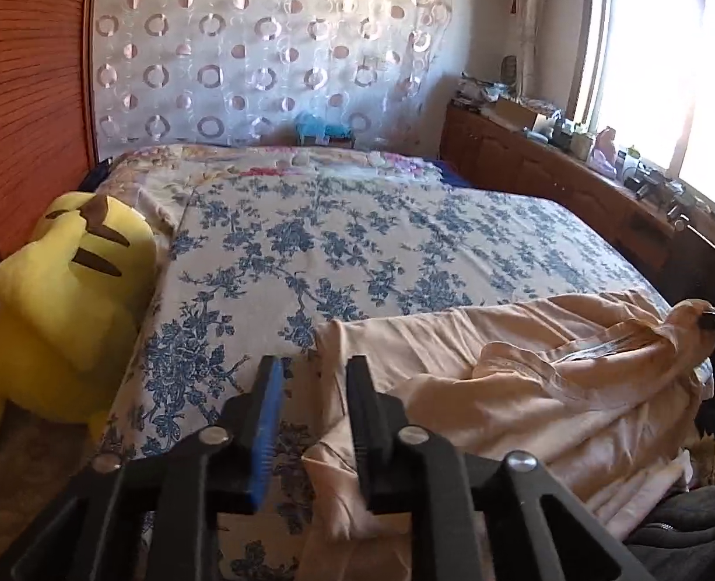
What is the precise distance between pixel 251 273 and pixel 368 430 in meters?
0.252

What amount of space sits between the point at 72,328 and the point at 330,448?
0.330m

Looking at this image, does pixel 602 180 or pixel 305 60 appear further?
pixel 305 60

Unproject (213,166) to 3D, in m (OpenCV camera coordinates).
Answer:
(-0.527, -0.459, 1.191)

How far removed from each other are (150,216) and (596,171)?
1844mm

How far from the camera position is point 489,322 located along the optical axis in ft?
0.948

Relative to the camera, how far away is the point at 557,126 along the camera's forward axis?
1712mm

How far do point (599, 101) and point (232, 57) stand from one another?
87.39 inches

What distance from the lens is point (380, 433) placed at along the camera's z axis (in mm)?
80

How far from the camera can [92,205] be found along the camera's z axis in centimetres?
41.5

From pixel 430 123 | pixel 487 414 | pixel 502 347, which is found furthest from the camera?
pixel 430 123

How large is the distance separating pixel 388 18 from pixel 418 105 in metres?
0.631

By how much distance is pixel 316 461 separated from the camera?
0.150 metres

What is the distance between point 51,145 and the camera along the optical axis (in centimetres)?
64.4

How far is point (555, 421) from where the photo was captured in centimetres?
20.8

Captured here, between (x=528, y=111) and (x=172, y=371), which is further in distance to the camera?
(x=528, y=111)

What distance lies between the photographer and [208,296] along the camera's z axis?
0.275 meters

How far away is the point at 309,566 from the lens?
0.129 meters

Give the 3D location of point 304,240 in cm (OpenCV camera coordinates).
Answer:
(-5.5, -5.2, 36.6)

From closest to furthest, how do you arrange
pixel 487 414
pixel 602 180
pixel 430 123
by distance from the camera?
pixel 487 414, pixel 602 180, pixel 430 123

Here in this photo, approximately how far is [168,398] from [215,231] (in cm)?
20.6

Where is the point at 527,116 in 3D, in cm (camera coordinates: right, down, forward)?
(98.3, -94.7, 168.1)

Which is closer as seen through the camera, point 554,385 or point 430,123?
point 554,385
